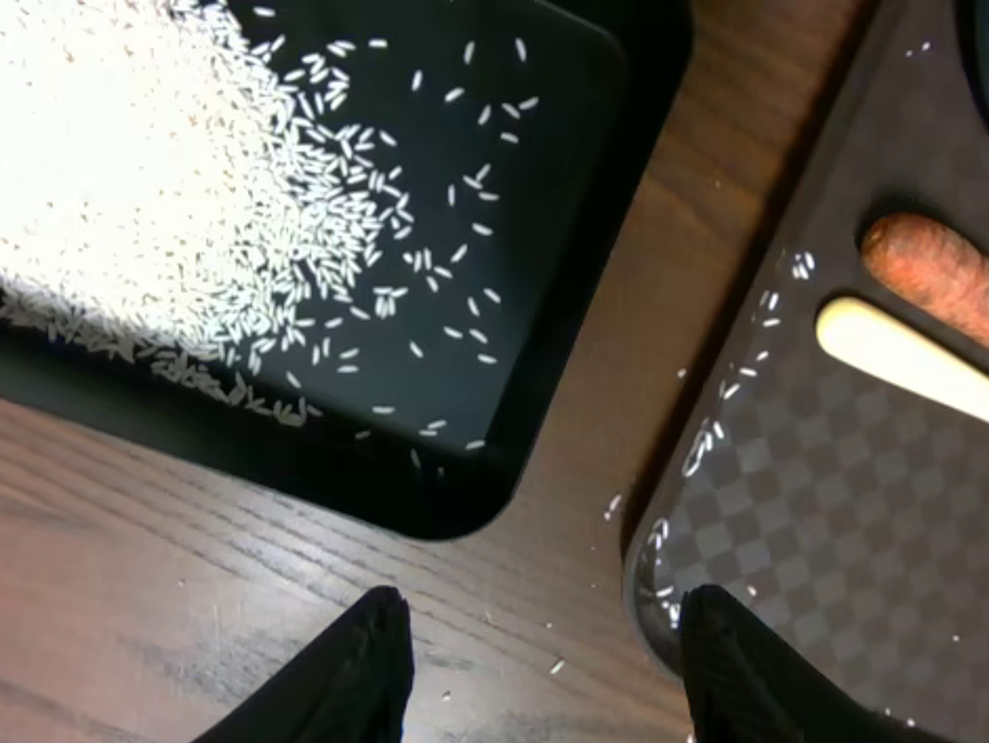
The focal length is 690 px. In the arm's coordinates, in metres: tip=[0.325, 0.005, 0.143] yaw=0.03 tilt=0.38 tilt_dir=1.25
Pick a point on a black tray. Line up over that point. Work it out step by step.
Black tray: at (400, 480)
Spot straight below the gripper: (479, 434)
Gap right in the image: about -0.027 m
Gap up in the image: about -0.015 m
Image right, in the arm's axes = (cos(yaw), sin(yaw)) = (cos(0.03), sin(0.03)) = (1.000, 0.030)
Image up, in the arm's axes = (-sin(yaw), cos(yaw)) = (-0.030, 1.000)
Move = gap right * image right + gap up * image up = -0.027 * (1.000, 0.030) + (-0.015) * (-0.030, 1.000) = (-0.027, -0.016) m
New position = tip + move = (0.325, 0.005) + (-0.027, -0.016) = (0.298, -0.011) m
Distance to move = sqrt((-0.027)^2 + (-0.016)^2) = 0.031 m
Lined up to begin with (within 0.02 m)? 0.031 >= 0.02, so no
